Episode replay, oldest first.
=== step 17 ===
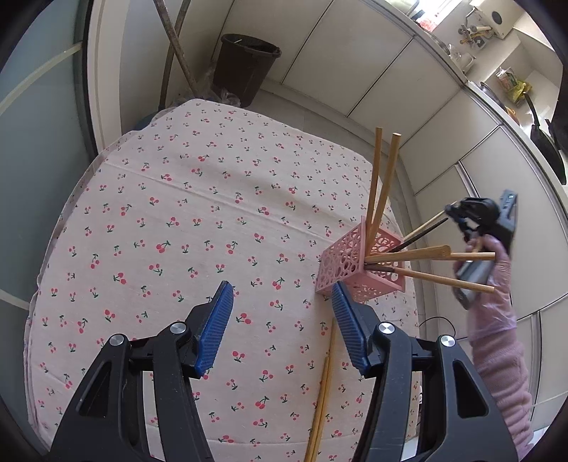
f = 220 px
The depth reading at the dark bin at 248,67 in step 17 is 645 mm.
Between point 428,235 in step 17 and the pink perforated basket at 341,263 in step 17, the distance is 840 mm.
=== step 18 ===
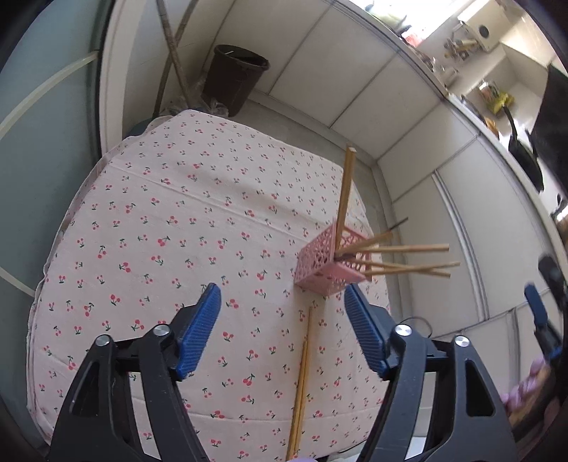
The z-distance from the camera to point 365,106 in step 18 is 1009 mm.
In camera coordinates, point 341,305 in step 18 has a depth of 368 mm.
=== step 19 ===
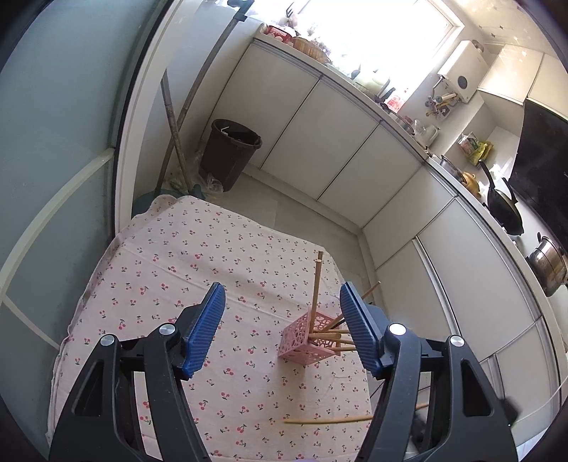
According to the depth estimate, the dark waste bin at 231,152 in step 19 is 888 mm from the camera.
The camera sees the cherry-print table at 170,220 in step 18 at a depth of 286 mm.
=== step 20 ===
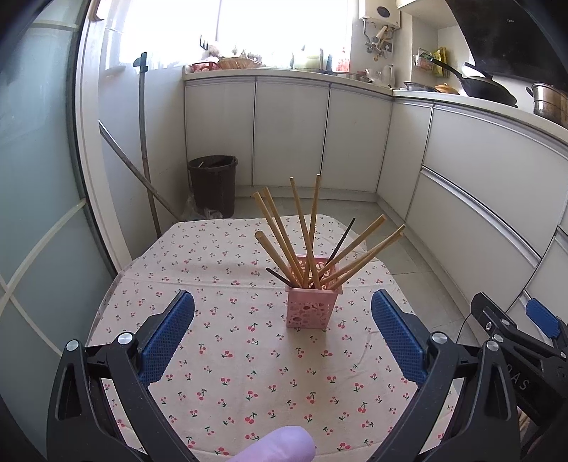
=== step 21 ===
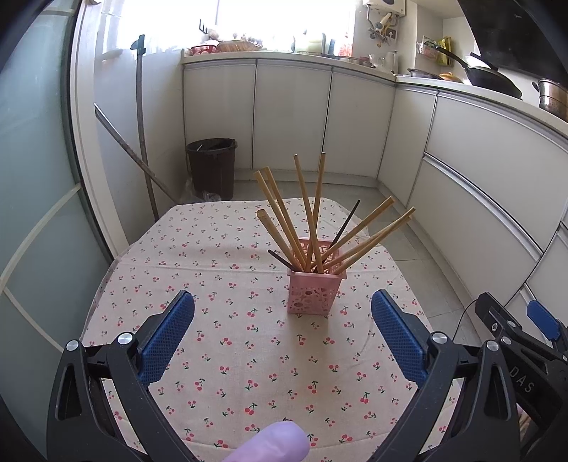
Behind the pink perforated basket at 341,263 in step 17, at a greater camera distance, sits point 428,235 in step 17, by 590 mm.
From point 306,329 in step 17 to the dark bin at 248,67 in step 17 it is 853 mm.
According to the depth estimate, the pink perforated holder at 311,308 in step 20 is 306 mm from the camera.
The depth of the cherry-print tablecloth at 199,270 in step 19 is 414 mm.
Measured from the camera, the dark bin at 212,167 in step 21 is 935 mm away.
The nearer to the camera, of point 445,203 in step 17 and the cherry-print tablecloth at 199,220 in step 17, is the cherry-print tablecloth at 199,220 in step 17.
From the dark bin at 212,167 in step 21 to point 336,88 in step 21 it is 780 mm.
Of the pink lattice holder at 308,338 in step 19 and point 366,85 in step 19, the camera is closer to the pink lattice holder at 308,338 in step 19.
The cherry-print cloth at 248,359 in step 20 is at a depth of 283 mm.
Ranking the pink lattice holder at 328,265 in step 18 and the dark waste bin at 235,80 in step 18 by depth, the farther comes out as the dark waste bin.
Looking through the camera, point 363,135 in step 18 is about 1168 mm away.
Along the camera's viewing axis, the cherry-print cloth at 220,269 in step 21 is 395 mm out.
